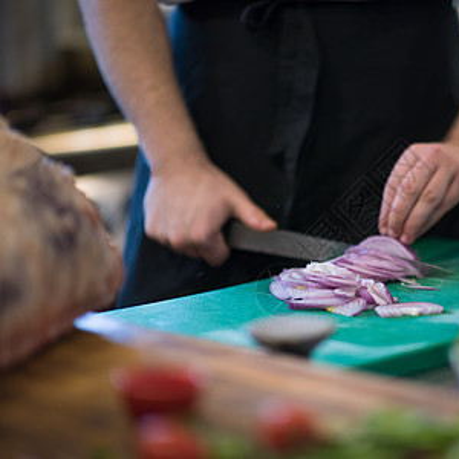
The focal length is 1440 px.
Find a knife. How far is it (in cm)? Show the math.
Location: (302, 247)
Endpoints: (225, 233), (452, 271)
Apparent size = sqrt((452 - 225)^2 + (271 - 233)^2) = 230 px
Actual size: about 23.4 cm
Depth = focal length * actual size / apparent size = 1440 * 23.4 / 230 = 146.5 cm
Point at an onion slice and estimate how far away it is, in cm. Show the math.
Location: (409, 309)
Endpoints: (375, 311), (444, 308)
Apparent size = sqrt((444 - 375)^2 + (311 - 308)^2) = 69 px
Actual size: about 6.0 cm
Depth = focal length * actual size / apparent size = 1440 * 6.0 / 69 = 125.2 cm
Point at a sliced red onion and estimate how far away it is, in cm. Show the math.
Location: (354, 280)
Endpoints: (270, 288), (421, 274)
Apparent size = sqrt((421 - 270)^2 + (288 - 274)^2) = 152 px
Actual size: about 13.8 cm
Depth = focal length * actual size / apparent size = 1440 * 13.8 / 152 = 130.7 cm
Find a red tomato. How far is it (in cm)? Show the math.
Location: (158, 389)
Endpoints: (113, 386), (198, 390)
Apparent size = sqrt((198 - 113)^2 + (390 - 386)^2) = 85 px
Actual size: about 5.5 cm
Depth = focal length * actual size / apparent size = 1440 * 5.5 / 85 = 93.2 cm
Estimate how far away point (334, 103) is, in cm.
158.2
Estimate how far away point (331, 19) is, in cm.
157.0
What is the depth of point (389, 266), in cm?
137.1
